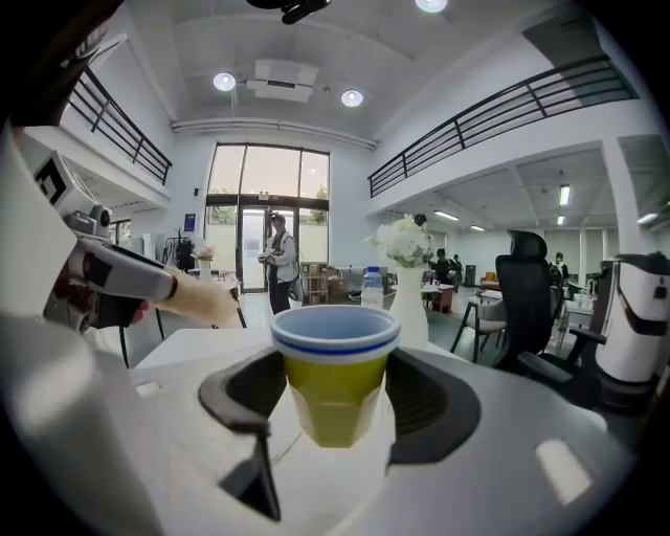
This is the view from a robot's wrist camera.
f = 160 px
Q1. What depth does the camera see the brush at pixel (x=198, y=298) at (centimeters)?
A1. 11.5

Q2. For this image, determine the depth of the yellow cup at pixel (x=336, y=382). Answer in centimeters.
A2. 6.6

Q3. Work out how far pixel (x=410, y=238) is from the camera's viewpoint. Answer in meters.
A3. 0.249

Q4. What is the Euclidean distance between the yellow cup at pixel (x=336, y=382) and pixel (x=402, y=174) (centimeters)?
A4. 433.9

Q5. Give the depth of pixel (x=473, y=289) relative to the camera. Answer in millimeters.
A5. 4565

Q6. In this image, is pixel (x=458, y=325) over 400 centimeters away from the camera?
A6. No.

